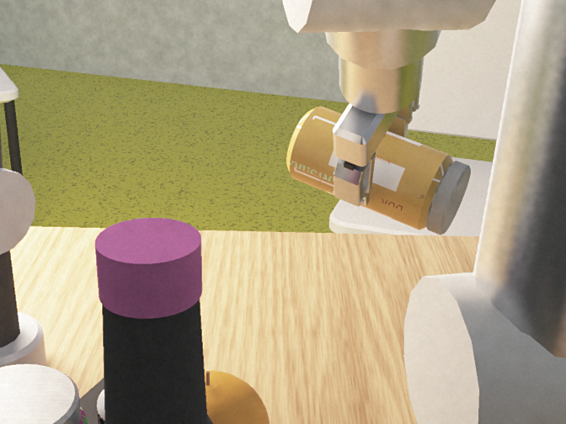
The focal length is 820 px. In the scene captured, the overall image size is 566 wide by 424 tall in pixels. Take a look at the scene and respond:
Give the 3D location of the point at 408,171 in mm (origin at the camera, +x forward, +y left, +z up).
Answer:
(671, -103, 33)

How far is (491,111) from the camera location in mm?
1679

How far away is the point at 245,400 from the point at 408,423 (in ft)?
0.517

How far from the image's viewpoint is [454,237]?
941 mm

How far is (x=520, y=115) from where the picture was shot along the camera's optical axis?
0.375 metres

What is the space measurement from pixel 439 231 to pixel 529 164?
1.010 ft

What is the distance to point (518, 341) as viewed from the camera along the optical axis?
40.5 cm

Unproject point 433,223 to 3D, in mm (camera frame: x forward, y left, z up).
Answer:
(675, -124, -9)

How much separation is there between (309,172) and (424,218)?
0.348 feet

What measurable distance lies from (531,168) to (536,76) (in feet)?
0.139

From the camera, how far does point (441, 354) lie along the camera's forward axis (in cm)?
44.0

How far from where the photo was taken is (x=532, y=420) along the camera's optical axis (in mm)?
405

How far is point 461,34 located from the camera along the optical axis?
1.638 m

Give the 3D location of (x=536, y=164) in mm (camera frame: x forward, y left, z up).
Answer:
(373, -115, 22)

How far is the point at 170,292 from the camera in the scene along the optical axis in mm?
226

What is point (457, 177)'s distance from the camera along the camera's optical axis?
2.182 feet
